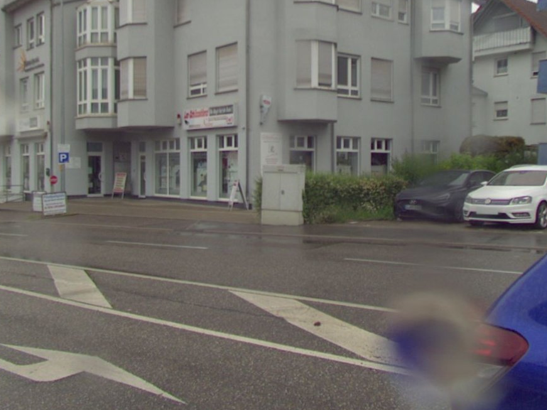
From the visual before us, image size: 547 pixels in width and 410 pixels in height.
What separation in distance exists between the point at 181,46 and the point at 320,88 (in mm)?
6554

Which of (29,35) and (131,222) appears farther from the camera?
(29,35)

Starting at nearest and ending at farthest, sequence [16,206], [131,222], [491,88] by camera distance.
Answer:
[131,222], [16,206], [491,88]

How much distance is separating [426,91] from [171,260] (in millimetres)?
24558

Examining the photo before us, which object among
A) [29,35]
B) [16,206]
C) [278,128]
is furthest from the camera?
[29,35]

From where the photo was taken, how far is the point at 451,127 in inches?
1161

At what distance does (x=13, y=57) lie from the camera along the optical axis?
31861 millimetres

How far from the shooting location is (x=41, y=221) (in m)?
20.9

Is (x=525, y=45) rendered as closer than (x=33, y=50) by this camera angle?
No

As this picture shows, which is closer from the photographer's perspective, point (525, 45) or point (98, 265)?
point (98, 265)

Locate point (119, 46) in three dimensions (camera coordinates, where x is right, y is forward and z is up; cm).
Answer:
(-643, 2562, 643)

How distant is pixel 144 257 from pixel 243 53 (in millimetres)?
12393

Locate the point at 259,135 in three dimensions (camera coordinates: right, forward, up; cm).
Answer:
(-51, 2203, 238)

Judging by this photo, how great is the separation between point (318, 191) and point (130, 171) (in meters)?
15.8

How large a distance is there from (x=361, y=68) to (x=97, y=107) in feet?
37.3

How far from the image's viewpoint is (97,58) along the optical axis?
86.9 ft

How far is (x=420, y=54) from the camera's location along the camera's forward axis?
1070 inches

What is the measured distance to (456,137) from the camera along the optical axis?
97.4 feet

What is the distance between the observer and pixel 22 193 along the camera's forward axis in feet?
104

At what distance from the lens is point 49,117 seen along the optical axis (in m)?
28.2

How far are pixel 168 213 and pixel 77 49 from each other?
406 inches

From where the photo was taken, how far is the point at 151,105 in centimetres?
2512

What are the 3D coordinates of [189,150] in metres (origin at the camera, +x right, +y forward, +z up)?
(-3.41, 25.17, 2.14)
